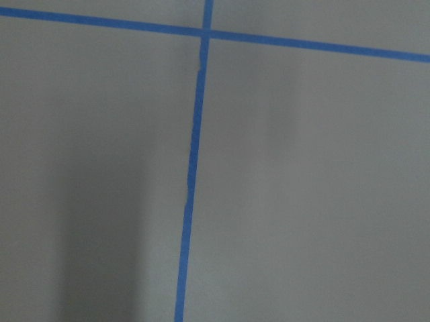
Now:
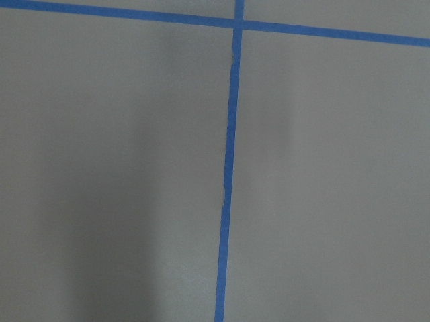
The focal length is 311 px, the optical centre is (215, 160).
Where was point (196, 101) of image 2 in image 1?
[164, 104]
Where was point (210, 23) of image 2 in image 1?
[179, 32]
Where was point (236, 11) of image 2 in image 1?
[204, 21]
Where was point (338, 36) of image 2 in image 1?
[301, 46]
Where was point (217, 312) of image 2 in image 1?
[177, 304]
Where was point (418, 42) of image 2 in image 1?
[378, 54]
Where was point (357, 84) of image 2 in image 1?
[318, 92]
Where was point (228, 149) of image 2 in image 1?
[192, 150]
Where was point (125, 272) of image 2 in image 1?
[91, 263]
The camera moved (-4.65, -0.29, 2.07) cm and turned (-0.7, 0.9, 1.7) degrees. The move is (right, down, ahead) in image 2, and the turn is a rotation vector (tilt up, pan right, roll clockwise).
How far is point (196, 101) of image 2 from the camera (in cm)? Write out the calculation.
Same point in image 1: (164, 104)
Lens distortion: small
Corrected for the turn = (164, 104) rotated by (0.7, -0.9, -1.7) degrees = (157, 102)
Disparity in x = 157 - 196 = -39 px
Pixels from centre = 157 - 215 = -58 px
Depth = (focal length * move right - pixels from centre * move ahead) / disparity = (311 * (-4.65) - (-58) * 2.07) / (-39) = (-1446.15 - (-120.06)) / (-39) = -1326.09 / (-39) = 34.0 cm
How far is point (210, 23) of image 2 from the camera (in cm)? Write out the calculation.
Same point in image 1: (179, 32)
Lens distortion: small
Corrected for the turn = (179, 32) rotated by (0.7, -0.9, -1.7) degrees = (170, 28)
Disparity in x = 170 - 210 = -40 px
Pixels from centre = 170 - 215 = -45 px
Depth = (focal length * move right - pixels from centre * move ahead) / disparity = (311 * (-4.65) - (-45) * 2.07) / (-40) = (-1446.15 - (-93.15)) / (-40) = -1353 / (-40) = 33.8 cm
